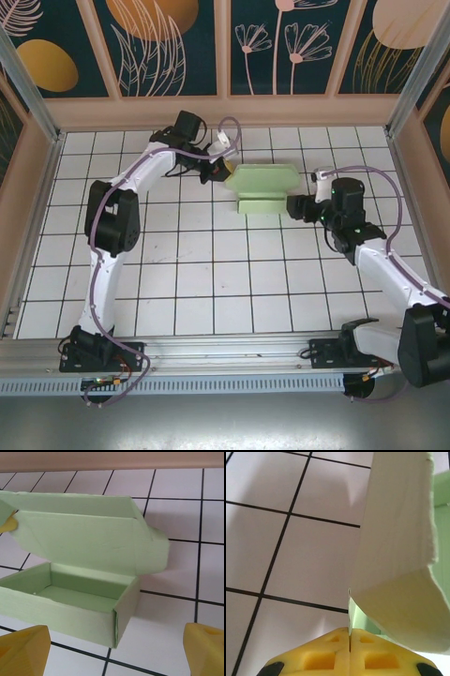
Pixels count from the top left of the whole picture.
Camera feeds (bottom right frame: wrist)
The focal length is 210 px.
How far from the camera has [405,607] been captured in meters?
0.064

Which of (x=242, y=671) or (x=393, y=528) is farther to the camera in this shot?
(x=242, y=671)

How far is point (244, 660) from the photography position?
0.182 m

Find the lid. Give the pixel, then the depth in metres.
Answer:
(400,540), 0.060 metres

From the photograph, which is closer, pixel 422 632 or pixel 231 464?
pixel 422 632

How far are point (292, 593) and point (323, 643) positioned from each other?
5.38 inches

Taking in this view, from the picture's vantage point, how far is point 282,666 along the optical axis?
0.208 ft

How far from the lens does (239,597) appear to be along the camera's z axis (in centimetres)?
20.4

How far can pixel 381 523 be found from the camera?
0.072 m

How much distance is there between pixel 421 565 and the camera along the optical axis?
0.164 feet

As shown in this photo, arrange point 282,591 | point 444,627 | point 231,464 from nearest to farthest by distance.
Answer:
1. point 444,627
2. point 282,591
3. point 231,464

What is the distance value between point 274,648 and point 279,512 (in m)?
0.147

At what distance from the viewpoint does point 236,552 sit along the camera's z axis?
0.223 meters

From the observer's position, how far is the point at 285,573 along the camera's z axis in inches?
8.55

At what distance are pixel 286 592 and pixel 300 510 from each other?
0.100 m

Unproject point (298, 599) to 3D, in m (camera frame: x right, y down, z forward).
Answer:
(-0.038, 0.034, 0.207)

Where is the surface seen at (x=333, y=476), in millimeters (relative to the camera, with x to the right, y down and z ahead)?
(-6, -114, 277)

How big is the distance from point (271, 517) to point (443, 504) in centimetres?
18.3
